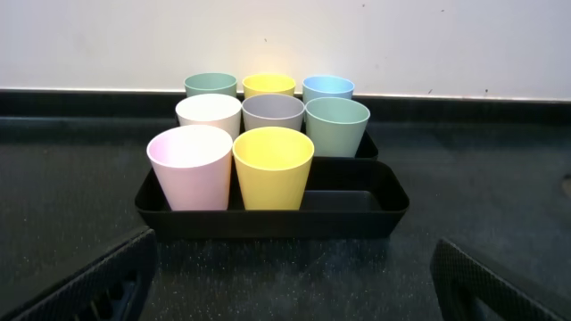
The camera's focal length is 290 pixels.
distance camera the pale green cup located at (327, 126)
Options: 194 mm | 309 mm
309 mm

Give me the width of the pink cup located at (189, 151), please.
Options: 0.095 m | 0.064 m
0.064 m

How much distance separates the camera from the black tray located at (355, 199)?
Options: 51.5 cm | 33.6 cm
33.6 cm

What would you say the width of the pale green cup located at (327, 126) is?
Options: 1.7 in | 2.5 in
2.5 in

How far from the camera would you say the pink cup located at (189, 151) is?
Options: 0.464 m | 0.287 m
0.287 m

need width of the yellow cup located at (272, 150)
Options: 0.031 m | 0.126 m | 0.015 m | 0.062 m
0.062 m

